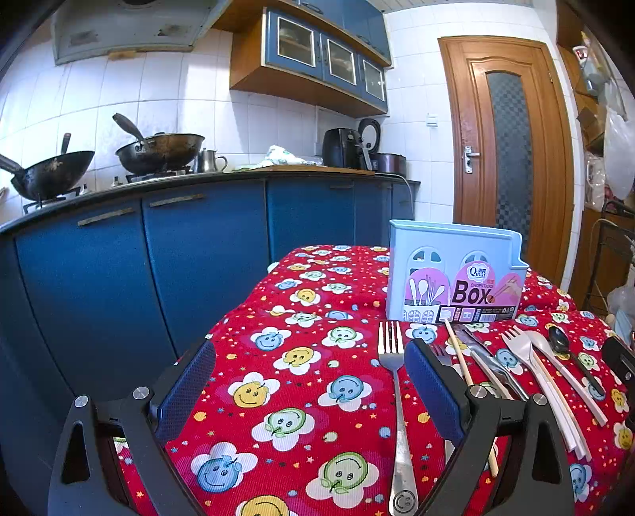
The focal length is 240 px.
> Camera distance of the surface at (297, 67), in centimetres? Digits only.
87.4
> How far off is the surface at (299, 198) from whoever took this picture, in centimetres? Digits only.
83.3
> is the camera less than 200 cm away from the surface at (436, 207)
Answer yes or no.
yes
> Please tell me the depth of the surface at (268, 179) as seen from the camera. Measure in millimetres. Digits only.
724
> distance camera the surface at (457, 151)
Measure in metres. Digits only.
1.247
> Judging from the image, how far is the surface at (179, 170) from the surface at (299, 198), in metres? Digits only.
0.462
